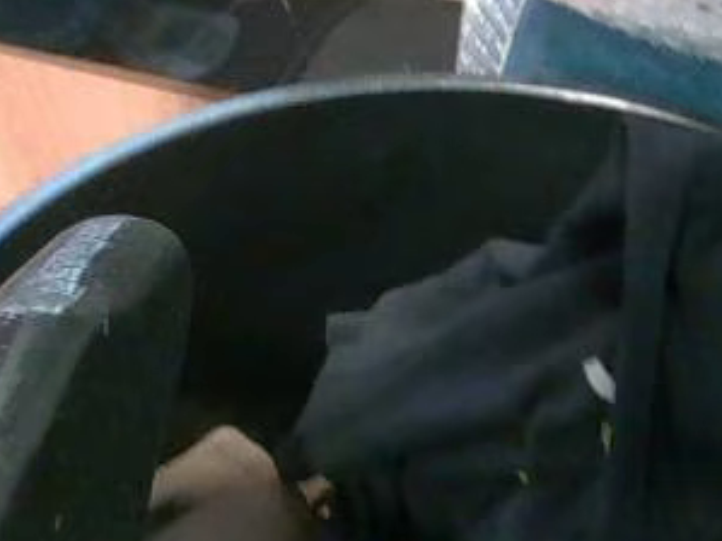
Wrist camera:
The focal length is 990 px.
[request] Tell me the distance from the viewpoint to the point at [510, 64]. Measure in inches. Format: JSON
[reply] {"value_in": 15.6}
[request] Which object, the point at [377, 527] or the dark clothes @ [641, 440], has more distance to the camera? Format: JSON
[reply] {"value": "point at [377, 527]"}
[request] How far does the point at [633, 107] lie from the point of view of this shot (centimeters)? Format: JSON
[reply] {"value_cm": 32.7}
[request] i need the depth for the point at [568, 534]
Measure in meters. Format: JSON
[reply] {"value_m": 0.274}
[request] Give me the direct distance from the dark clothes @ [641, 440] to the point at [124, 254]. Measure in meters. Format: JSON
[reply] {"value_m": 0.202}
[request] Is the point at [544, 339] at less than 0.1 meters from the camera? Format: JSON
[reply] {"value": false}
